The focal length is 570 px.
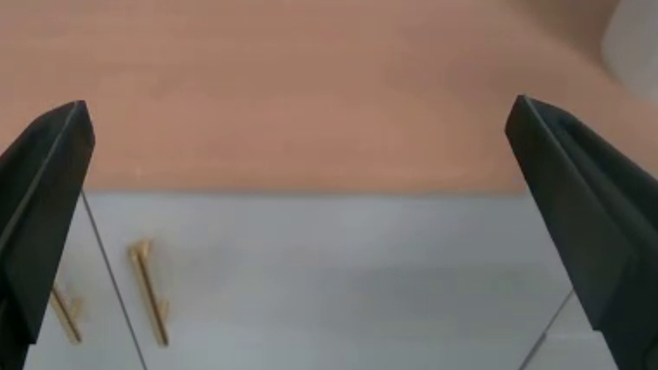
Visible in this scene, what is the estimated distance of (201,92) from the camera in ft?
1.247

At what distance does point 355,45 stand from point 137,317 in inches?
11.24

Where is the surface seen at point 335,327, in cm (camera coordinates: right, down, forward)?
(0.3, 12.3, 50.5)

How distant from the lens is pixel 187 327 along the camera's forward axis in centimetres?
48.8

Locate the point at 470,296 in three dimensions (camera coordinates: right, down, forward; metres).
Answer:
(0.110, 0.088, 0.473)

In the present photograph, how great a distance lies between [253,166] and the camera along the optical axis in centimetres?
33.8

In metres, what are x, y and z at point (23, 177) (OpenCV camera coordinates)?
(-0.055, -0.001, 0.096)

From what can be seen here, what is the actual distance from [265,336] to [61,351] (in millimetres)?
195

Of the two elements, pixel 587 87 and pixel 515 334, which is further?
pixel 515 334

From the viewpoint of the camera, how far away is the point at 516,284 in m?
0.462

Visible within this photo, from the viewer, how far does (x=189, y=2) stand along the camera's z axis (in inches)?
18.10

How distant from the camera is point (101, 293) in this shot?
0.429 metres

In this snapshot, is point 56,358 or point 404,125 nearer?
point 404,125

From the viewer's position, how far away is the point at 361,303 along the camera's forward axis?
0.469 metres

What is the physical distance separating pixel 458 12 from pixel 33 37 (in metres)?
0.346

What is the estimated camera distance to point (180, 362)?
54.7cm

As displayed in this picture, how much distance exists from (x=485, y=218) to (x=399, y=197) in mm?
76

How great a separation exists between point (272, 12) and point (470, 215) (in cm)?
22.5

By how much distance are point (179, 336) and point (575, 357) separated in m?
0.383

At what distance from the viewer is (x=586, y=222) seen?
0.353 feet
